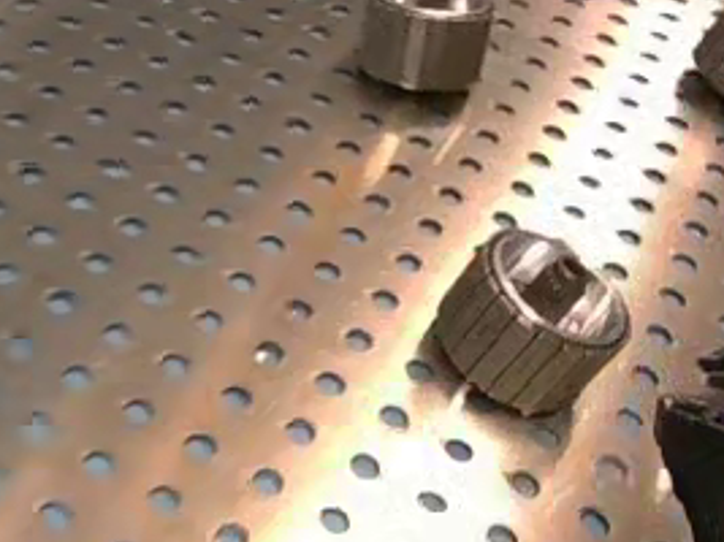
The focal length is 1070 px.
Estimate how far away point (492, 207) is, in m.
0.28
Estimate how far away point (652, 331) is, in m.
0.26
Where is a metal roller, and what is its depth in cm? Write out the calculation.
Location: (527, 321)
Edge pixels: (466, 268), (590, 377)
Size in pixels = sqrt((590 - 466)^2 + (377 - 268)^2) = 165 px
Actual size: about 3.5 cm
Depth = focal length * actual size / size in pixels = 1070 * 3.5 / 165 = 22.7 cm
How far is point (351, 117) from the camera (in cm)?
30.1
